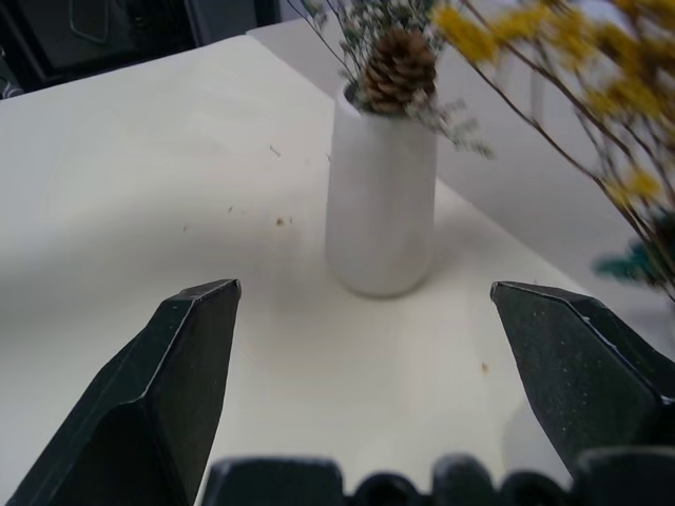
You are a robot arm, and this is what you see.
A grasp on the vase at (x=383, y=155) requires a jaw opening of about sixty-nine millimetres.
